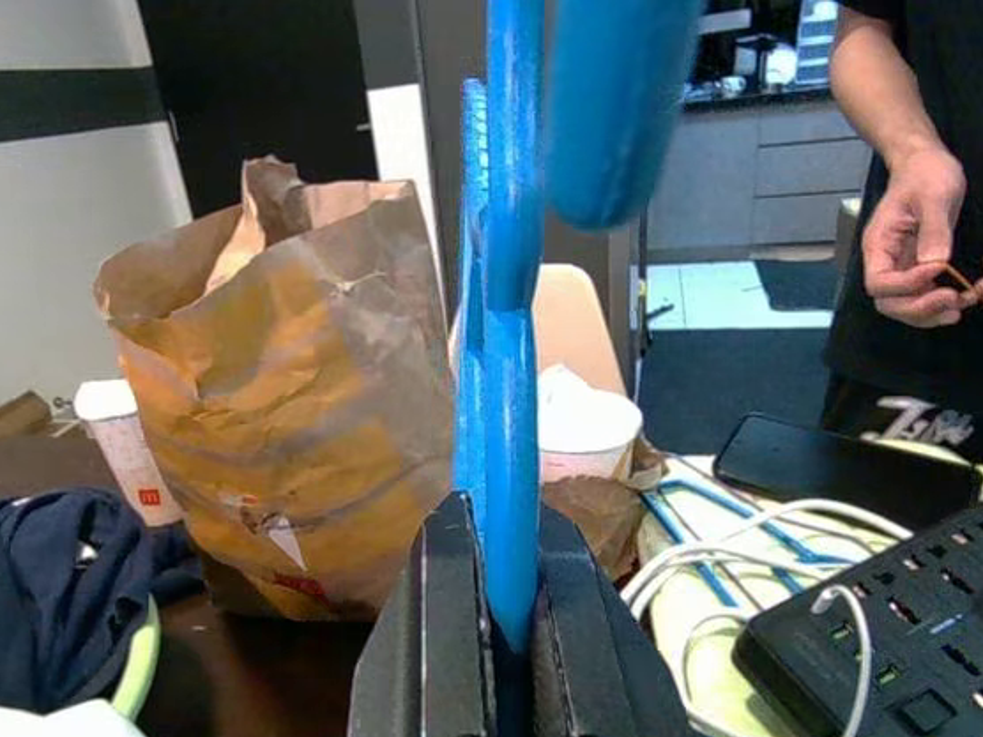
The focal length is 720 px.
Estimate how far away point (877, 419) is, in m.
0.636
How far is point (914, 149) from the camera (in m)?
0.539
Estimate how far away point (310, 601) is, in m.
0.439
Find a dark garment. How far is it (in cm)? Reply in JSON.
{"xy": [9, 601], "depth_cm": 37.8}
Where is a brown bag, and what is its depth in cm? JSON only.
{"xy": [280, 331], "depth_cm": 35.8}
